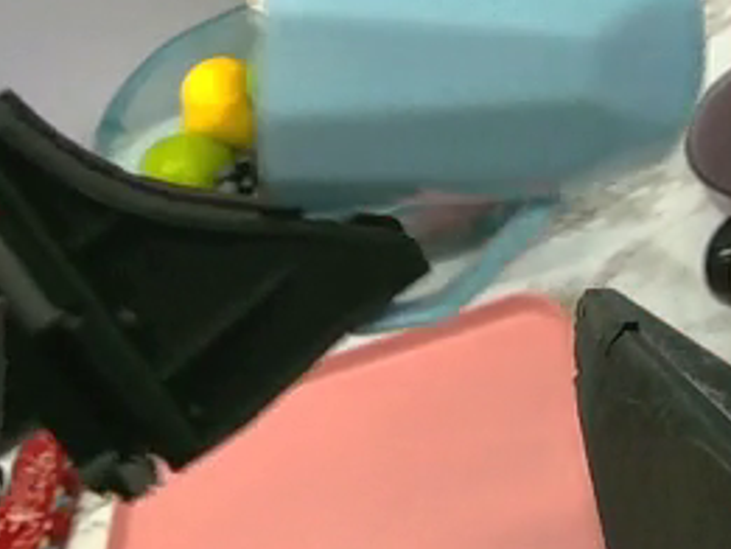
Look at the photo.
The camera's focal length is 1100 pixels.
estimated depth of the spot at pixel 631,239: 61 cm.
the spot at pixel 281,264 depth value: 28 cm.
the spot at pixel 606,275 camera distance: 60 cm.
